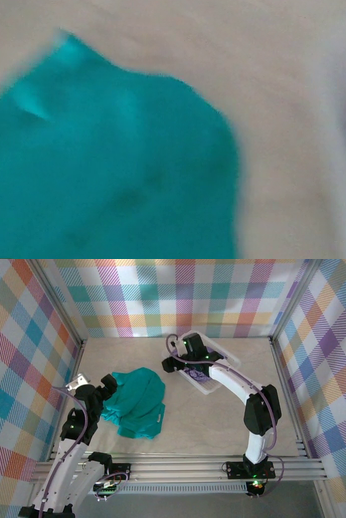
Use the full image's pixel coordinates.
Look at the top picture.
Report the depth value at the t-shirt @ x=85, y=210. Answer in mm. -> Approx. 335 mm.
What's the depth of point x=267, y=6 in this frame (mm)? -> Approx. 375 mm.
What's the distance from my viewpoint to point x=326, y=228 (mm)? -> Approx. 279 mm.
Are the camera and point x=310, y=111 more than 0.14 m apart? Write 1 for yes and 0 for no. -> 1
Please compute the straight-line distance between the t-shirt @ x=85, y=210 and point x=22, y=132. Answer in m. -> Approx. 0.124 m.
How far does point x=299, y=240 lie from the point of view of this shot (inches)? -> Approx. 11.1 in.
